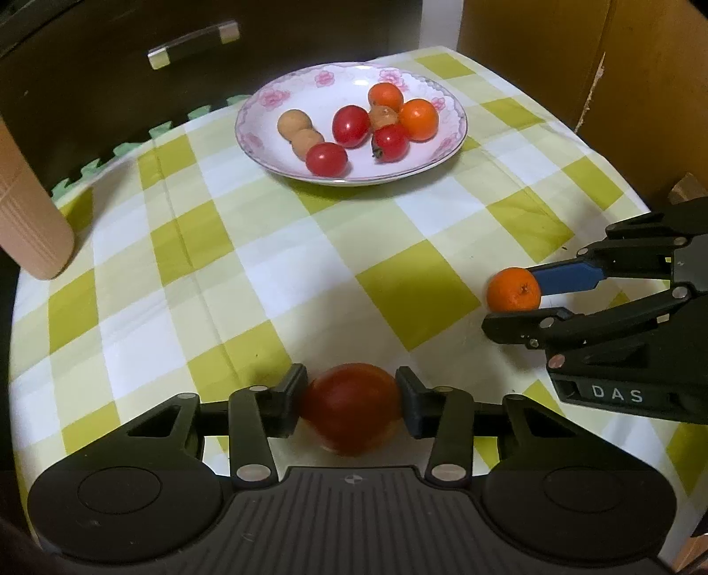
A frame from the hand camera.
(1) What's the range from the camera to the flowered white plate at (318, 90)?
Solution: ~27.4 centimetres.
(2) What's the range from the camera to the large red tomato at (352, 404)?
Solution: ~12.1 centimetres.
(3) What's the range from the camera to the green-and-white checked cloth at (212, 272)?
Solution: ~19.9 centimetres.
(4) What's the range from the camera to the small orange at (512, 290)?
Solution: ~16.6 centimetres.
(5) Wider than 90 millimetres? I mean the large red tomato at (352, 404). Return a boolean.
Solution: False
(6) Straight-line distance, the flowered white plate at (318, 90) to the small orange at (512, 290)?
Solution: ~25.5 centimetres.
